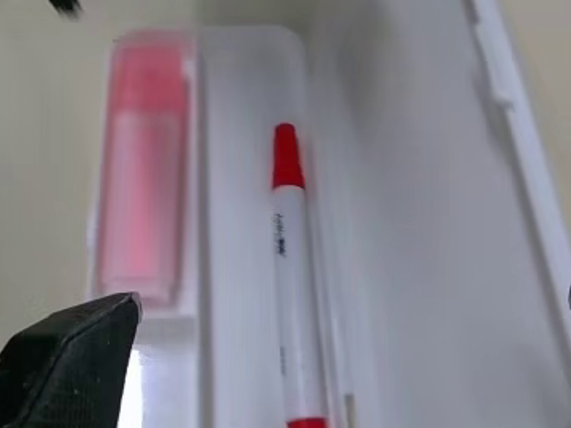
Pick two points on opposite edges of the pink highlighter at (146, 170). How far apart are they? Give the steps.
Physical span ≈ 3.4 cm
Opposite edges: (102, 167), (188, 173)
Apparent span = √((188 − 102)² + (173 − 167)²) = 86 px
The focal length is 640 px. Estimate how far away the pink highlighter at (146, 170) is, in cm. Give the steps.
Depth = focal length × physical span ÷ apparent span = 640 × 3.4 ÷ 86 = 25.3 cm
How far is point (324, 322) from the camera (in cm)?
22.6
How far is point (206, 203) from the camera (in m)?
0.25
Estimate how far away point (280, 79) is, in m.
0.28
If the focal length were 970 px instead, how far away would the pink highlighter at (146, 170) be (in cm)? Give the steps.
Depth = focal length × physical span ÷ apparent span = 970 × 3.4 ÷ 86 = 38.3 cm
